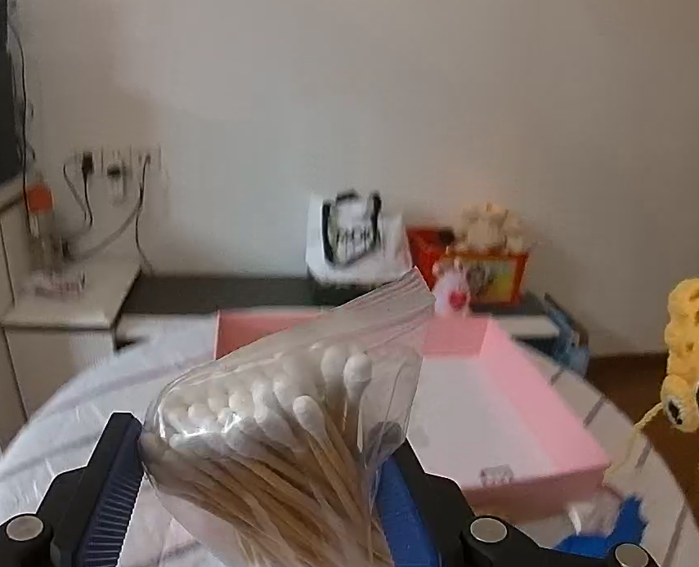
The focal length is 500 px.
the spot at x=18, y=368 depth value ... 4 ft
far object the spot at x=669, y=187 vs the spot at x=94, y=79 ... The spot at x=669, y=187
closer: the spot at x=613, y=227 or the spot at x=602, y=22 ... The spot at x=602, y=22
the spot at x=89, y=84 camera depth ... 4 ft
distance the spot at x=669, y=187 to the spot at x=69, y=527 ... 8 ft
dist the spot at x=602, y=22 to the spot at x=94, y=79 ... 6 ft
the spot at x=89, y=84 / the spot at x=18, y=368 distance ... 3 ft
